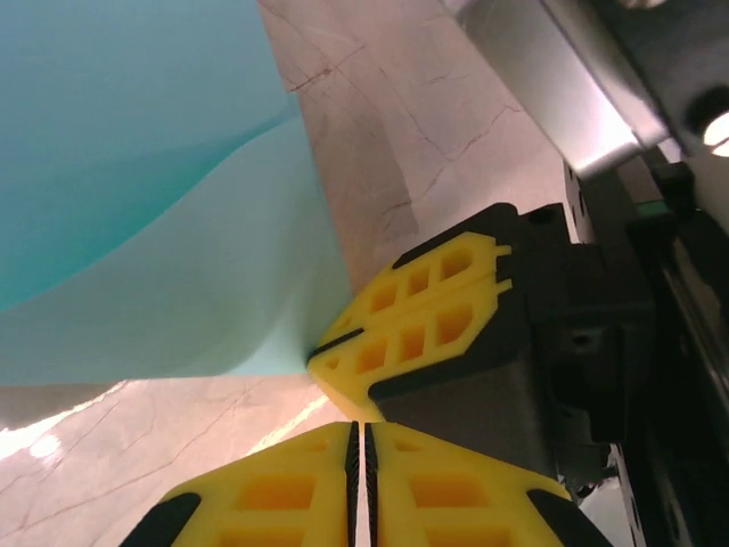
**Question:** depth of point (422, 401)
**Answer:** Close to 9.3 centimeters.

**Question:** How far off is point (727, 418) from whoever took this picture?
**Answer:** Maybe 6.6 centimeters.

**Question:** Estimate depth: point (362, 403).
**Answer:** Around 10.1 centimeters.

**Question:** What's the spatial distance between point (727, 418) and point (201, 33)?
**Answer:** Best guess: 11.4 centimeters.

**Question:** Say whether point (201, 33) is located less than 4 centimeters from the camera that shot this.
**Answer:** nope

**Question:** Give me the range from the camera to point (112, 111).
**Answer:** The depth is 8.3 centimeters.

